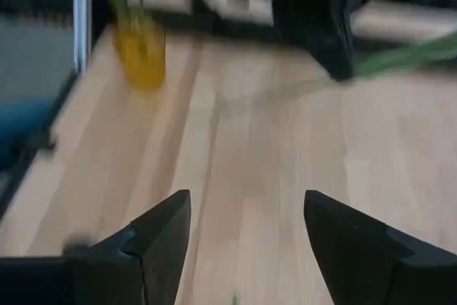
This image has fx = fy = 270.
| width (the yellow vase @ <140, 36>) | 0.067 meters. |
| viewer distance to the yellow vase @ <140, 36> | 0.371 meters. |
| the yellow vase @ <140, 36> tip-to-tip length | 0.101 meters. |
